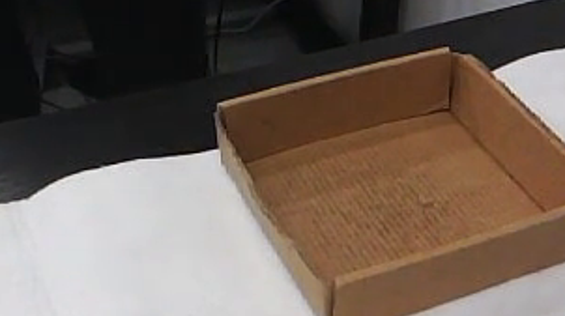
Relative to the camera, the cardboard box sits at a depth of 44.3cm.
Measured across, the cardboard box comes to 16.8cm.
